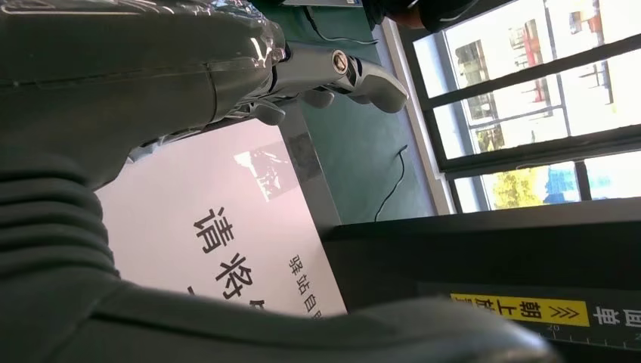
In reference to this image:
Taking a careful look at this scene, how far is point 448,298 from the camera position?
0.943 ft
